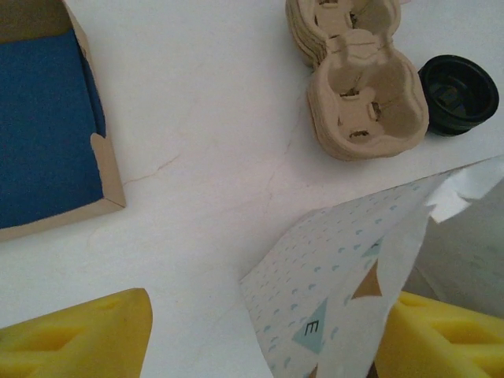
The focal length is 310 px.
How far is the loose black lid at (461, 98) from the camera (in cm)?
36.2
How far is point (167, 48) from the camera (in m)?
0.353
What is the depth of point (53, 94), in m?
0.320
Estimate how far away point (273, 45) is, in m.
0.370
